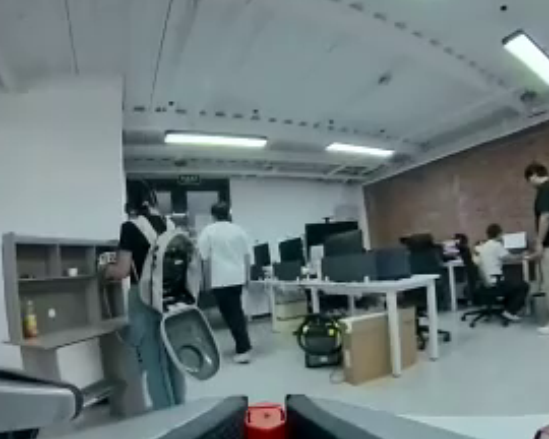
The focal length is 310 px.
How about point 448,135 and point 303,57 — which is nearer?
point 303,57

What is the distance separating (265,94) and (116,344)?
2.886m

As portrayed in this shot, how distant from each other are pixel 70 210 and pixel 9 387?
2585 mm

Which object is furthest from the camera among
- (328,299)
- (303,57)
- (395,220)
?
(395,220)

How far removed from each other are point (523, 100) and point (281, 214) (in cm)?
387.1

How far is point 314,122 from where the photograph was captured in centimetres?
417.4

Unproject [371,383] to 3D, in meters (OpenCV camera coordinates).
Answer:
(0.752, 1.245, 2.109)

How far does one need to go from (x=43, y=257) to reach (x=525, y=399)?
318.6 centimetres

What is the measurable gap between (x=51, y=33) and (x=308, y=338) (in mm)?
3335

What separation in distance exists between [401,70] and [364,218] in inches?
121.60

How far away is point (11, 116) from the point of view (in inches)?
82.04

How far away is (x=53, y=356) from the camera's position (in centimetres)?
129.6

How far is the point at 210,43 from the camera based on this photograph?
95.47 inches

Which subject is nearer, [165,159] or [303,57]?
[303,57]

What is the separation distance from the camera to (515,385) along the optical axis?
5.321 ft

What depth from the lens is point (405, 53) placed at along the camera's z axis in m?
2.510

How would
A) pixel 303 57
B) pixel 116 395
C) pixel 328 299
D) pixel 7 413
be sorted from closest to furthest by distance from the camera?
pixel 7 413 → pixel 116 395 → pixel 303 57 → pixel 328 299

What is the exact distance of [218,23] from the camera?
2.209 meters

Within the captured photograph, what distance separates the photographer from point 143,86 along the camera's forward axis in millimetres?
2849

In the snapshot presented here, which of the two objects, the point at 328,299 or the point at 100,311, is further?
the point at 328,299

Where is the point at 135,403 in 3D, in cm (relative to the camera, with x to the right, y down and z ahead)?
(-96.6, 126.3, 178.8)

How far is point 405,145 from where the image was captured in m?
4.936

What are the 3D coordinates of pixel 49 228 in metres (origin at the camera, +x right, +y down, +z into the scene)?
(-1.806, 0.044, 2.139)
